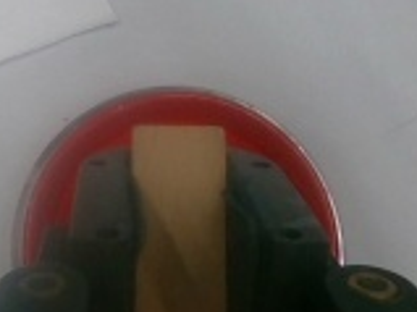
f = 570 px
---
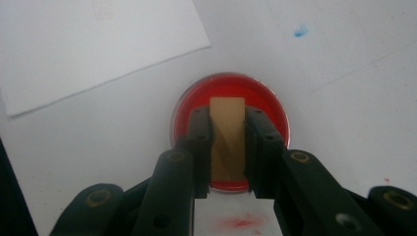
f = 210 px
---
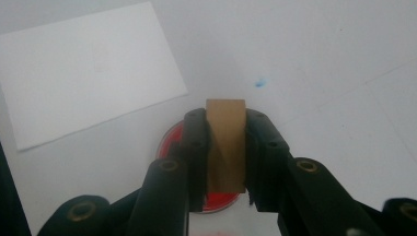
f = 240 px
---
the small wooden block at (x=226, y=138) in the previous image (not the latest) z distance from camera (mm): 95
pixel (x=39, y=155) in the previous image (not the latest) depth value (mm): 139
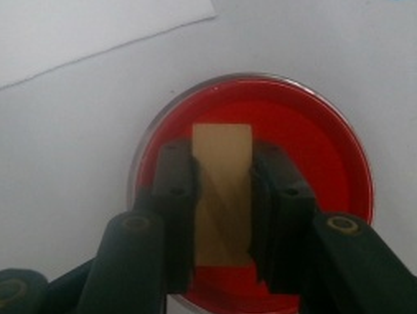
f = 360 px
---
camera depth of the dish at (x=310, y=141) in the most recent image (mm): 120
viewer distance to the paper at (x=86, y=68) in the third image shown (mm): 210
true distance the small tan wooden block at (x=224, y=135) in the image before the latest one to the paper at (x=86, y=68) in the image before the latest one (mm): 171
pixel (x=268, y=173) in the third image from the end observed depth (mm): 78
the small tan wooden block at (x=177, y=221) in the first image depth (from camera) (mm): 95
